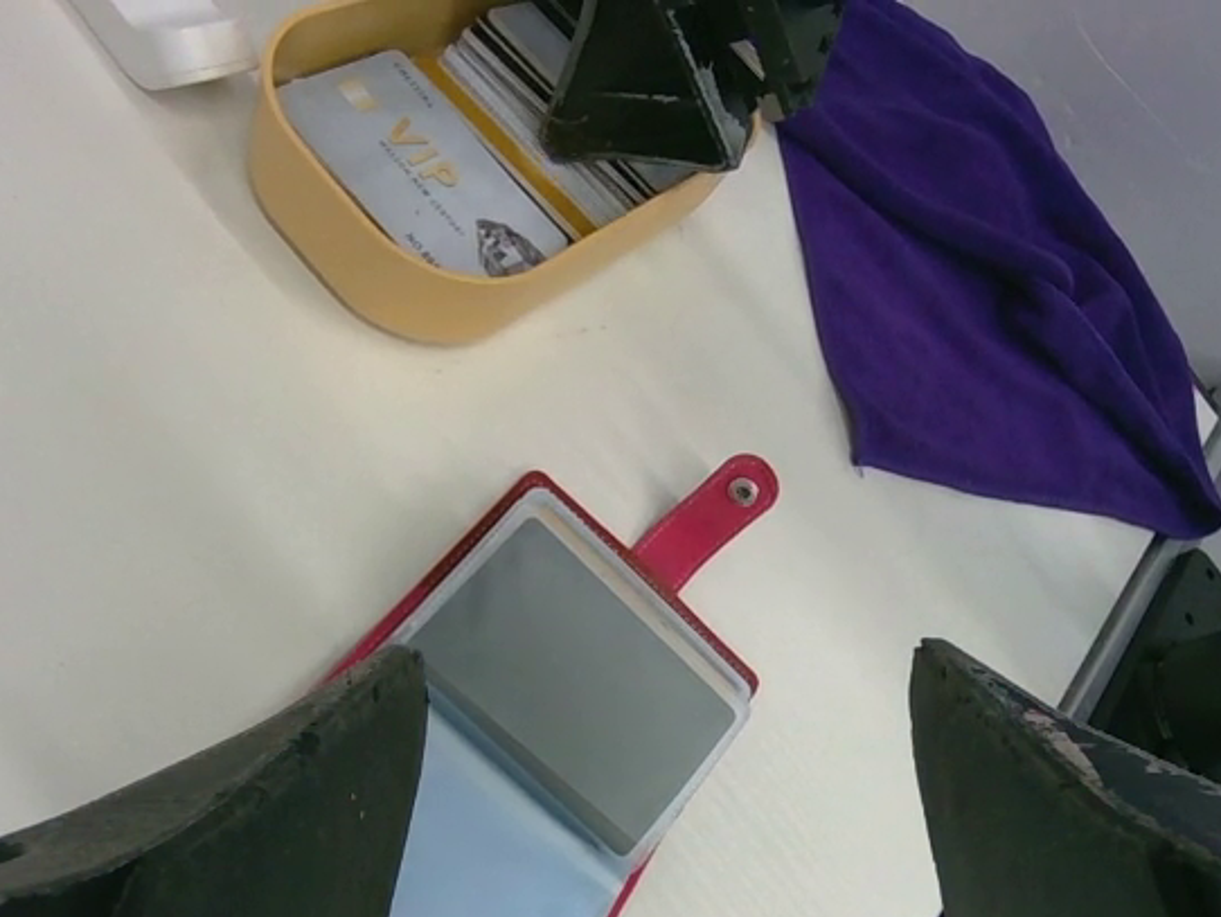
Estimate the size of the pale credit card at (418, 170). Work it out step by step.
True size ≈ 8.1 cm
Endpoints: (332, 70), (509, 274)
Size in pixels = √((509 - 332)² + (274 - 70)²) = 270 px
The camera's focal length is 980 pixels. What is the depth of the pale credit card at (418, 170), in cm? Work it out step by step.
Depth = focal length × true size / size in pixels = 980 × 8.1 / 270 = 29.4 cm
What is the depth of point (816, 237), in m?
0.429
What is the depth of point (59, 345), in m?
0.254
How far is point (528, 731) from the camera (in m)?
0.267
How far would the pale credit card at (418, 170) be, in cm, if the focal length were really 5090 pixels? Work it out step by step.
Depth = focal length × true size / size in pixels = 5090 × 8.1 / 270 = 152.7 cm
